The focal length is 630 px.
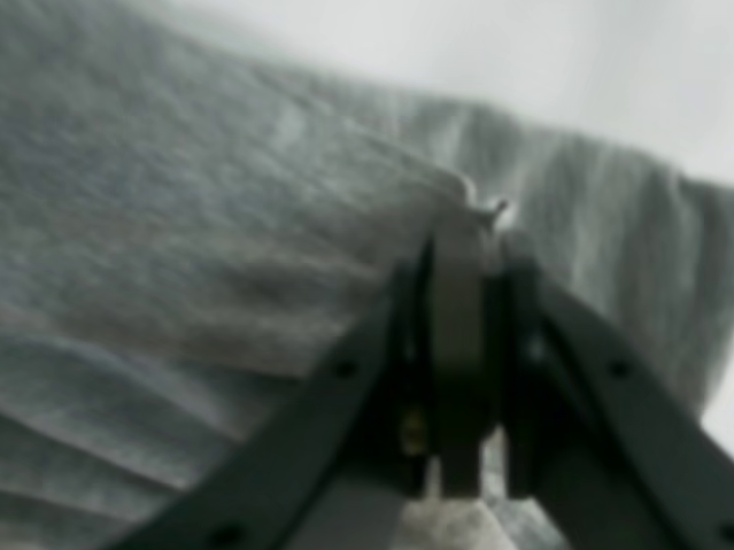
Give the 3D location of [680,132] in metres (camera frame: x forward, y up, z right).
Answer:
(0.181, 0.044, 0.096)

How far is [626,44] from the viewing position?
0.181 m

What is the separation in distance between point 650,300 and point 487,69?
0.273 feet

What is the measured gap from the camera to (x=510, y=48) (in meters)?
0.186

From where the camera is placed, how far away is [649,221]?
0.530ft

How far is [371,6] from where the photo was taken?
191mm

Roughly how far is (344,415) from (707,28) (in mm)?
171

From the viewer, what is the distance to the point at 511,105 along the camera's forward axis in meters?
0.186

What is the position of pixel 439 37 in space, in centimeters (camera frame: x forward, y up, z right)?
(18.9, 7.0, 2.2)

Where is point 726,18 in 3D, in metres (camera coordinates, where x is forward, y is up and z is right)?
(0.176, 0.077, 0.108)

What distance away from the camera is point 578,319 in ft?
0.299

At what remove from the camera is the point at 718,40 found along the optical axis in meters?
0.177

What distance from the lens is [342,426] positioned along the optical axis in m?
0.075

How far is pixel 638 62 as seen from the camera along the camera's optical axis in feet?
0.593
